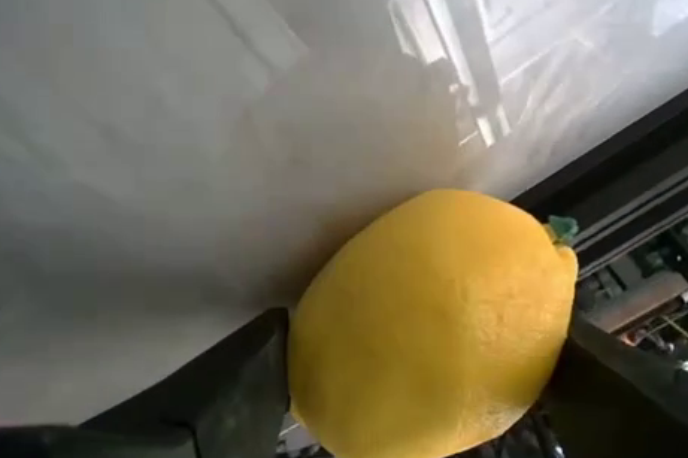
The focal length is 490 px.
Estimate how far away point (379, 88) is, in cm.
7.0
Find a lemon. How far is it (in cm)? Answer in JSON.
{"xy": [438, 327], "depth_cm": 8.5}
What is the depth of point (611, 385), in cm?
7.5
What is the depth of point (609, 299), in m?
1.289
